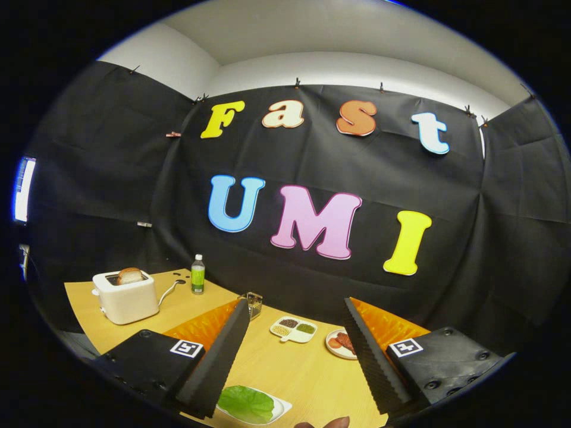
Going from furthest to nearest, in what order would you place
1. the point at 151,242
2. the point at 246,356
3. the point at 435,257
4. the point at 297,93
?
the point at 151,242, the point at 297,93, the point at 435,257, the point at 246,356

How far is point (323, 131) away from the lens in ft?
2.672

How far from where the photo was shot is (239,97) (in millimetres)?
1031

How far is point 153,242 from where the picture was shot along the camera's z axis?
1062 millimetres

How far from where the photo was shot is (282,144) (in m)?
0.877

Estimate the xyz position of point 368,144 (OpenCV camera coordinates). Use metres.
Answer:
(0.351, -0.349, 0.740)

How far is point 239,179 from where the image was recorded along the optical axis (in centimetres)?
93.5

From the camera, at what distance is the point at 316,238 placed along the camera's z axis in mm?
782

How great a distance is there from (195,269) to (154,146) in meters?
0.978

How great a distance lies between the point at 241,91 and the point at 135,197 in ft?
3.395

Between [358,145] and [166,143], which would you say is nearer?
[358,145]

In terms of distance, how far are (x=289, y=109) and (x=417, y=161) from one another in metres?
0.699

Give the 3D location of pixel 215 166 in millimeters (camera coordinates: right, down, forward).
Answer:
(-393, -305, 1004)

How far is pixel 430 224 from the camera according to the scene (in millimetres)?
625

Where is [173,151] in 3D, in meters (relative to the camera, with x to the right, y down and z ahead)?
(-0.792, -0.508, 1.137)

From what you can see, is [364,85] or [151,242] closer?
[364,85]

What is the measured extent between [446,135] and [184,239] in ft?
5.037

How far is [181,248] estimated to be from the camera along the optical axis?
41.04 inches

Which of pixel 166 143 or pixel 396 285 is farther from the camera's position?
pixel 166 143

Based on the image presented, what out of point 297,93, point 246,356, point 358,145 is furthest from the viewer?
point 297,93

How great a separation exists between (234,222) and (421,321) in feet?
3.427

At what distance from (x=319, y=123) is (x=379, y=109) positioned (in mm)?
313

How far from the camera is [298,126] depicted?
0.861 meters
